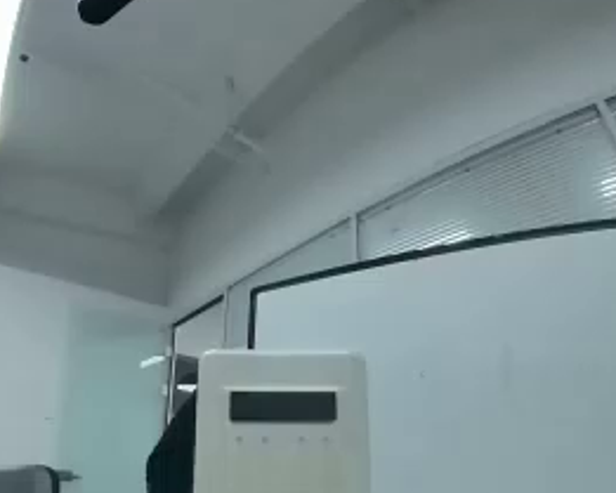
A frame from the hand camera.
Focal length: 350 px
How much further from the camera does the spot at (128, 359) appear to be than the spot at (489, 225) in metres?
The spot at (128, 359) is 1.17 metres farther back.
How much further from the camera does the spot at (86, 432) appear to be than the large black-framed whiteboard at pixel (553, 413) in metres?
The spot at (86, 432) is 1.46 metres farther back.
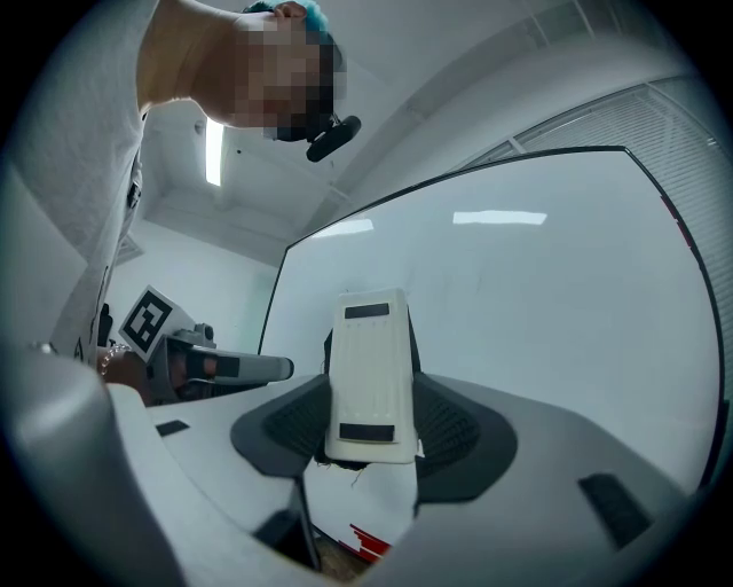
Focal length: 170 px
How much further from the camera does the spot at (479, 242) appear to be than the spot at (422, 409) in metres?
The spot at (479, 242) is 0.18 metres farther back.
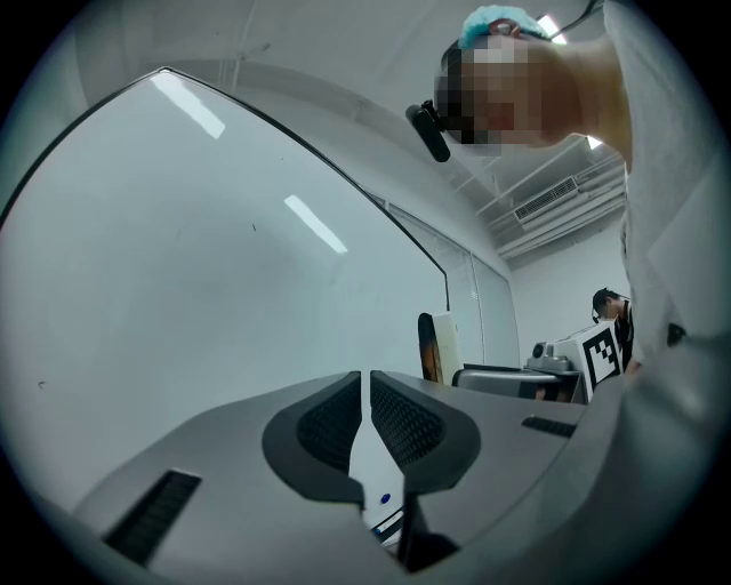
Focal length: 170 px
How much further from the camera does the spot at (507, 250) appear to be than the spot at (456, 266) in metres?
The spot at (507, 250) is 0.64 metres farther back.
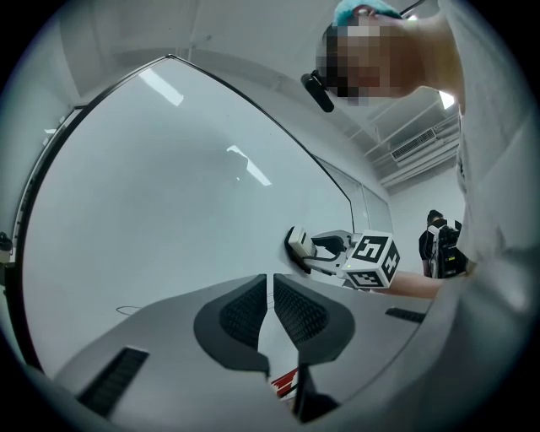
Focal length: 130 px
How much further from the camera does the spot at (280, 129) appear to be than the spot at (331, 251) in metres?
The spot at (280, 129) is 0.07 metres farther back.
